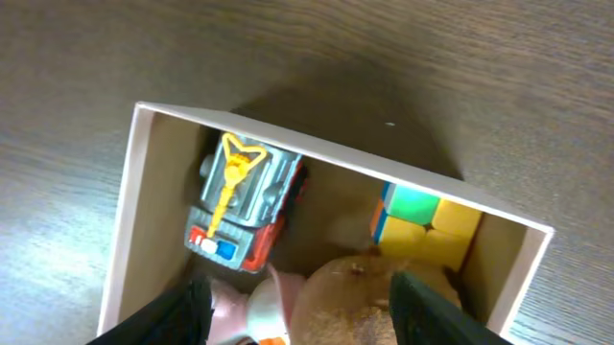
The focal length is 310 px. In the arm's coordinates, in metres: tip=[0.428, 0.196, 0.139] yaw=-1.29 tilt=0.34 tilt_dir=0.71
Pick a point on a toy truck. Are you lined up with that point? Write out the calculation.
Toy truck: at (254, 172)
Going straight down, the gripper lands at: (333, 194)
Offset right in the image ≈ -0.040 m
Offset up in the image ≈ 0.024 m
Image right, in the arm's axes = (cos(yaw), sin(yaw)) = (cos(-1.29), sin(-1.29)) = (0.277, -0.961)
Image up, in the arm's axes = (-sin(yaw), cos(yaw)) = (0.961, 0.277)
Move = offset right · image right + offset up · image up = -0.040 · (0.277, -0.961) + 0.024 · (0.961, 0.277) = (0.012, 0.045) m
Goal = tip + move = (0.428, 0.196) + (0.012, 0.045) = (0.440, 0.241) m
Distance to move = √(0.012² + 0.045²) = 0.047 m
Lined up (within 0.02 m)? 0.047 ≥ 0.02, so no
